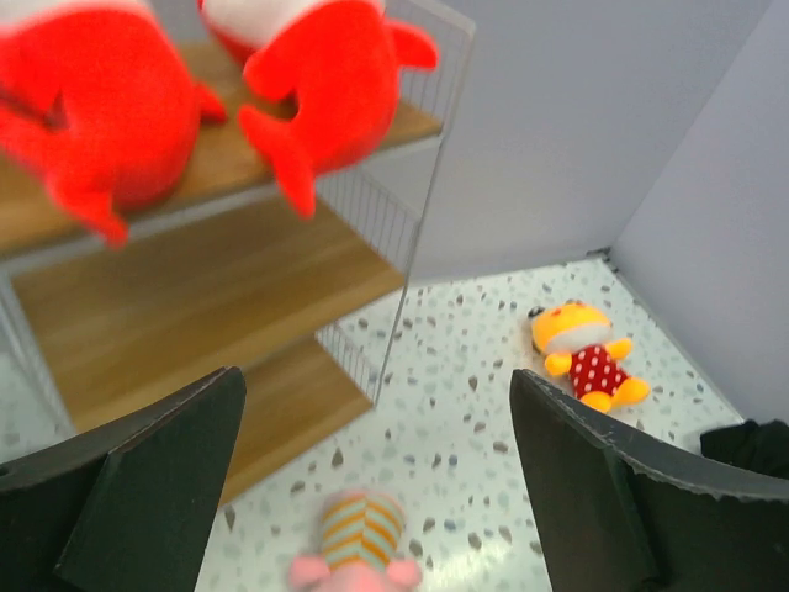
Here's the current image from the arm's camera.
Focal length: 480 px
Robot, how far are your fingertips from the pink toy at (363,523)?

Approximately 38.5 cm.

